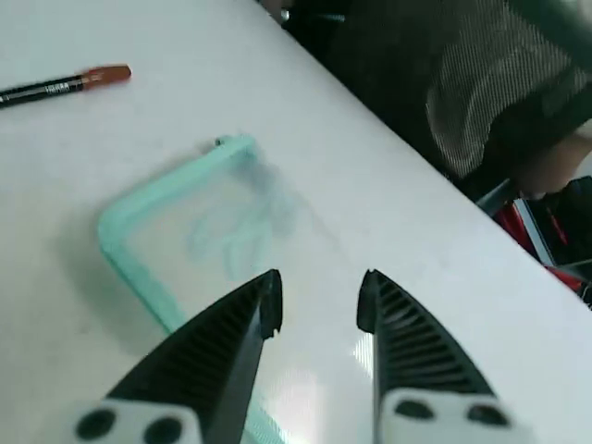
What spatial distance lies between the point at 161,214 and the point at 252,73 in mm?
189

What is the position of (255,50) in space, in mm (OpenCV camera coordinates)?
(-48, -169, 412)

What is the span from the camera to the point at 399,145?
1.454 ft

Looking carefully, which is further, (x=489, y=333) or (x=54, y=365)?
(x=489, y=333)

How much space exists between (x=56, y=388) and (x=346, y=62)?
0.661 meters

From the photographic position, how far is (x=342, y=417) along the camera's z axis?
0.803ft

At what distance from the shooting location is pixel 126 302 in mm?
220

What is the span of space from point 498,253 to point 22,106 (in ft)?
1.366

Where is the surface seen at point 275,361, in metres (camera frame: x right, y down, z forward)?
(-0.017, 0.081, 0.243)

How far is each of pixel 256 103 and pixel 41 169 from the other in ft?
0.593

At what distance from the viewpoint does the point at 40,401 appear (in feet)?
0.587

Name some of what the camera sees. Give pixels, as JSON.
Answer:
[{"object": "dark chair", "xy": [481, 83]}]

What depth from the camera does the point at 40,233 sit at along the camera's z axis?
21.7 centimetres

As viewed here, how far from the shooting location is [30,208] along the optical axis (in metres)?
0.222

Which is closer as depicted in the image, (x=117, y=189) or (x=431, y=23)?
(x=117, y=189)

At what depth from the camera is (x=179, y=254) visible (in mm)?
248

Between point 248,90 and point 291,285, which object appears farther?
point 248,90

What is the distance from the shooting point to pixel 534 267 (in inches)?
17.38
